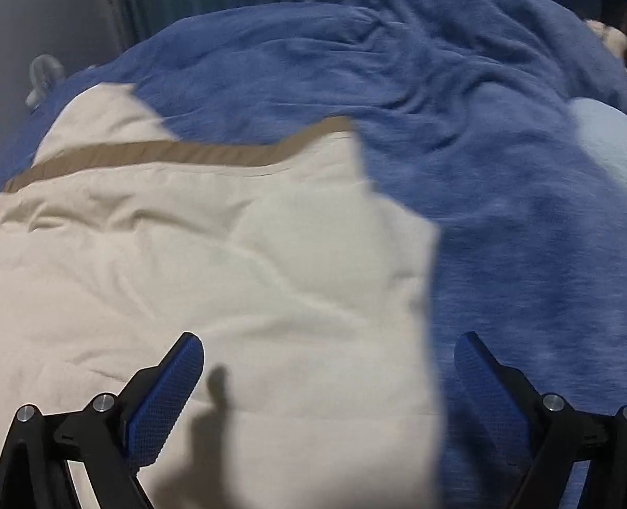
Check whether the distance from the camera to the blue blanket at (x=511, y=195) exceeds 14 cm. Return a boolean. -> True
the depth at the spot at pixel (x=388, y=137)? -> Approx. 32.3 cm.
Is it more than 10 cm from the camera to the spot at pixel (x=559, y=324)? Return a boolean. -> True
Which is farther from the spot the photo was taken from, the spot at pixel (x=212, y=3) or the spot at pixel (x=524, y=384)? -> The spot at pixel (x=212, y=3).
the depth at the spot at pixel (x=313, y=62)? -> Approx. 44.5 cm.
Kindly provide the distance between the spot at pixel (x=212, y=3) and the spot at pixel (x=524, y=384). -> Approx. 235.0 cm.
